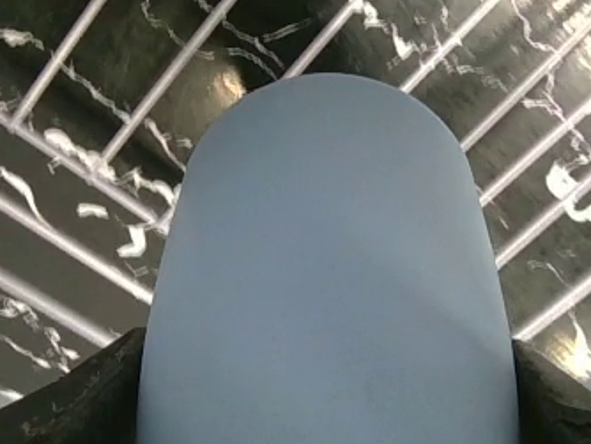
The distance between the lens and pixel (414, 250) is 11.3 cm.
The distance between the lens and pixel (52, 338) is 30.5 cm.
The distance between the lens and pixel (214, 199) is 12.9 cm.
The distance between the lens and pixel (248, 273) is 10.9 cm.
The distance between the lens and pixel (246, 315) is 10.3 cm.
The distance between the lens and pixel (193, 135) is 26.1 cm.
